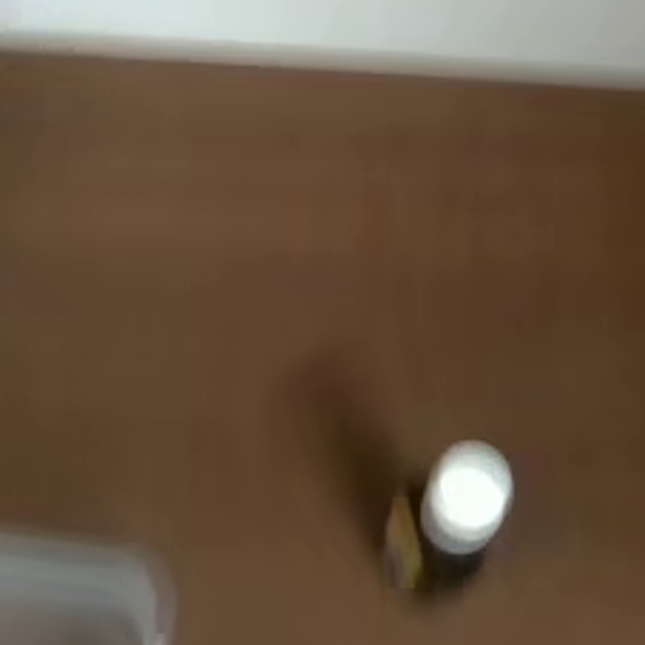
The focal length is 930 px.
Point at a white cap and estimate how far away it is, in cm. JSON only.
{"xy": [467, 490], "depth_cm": 36.0}
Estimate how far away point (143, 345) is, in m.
0.511
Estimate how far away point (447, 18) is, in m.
0.601
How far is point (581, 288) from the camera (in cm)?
55.2
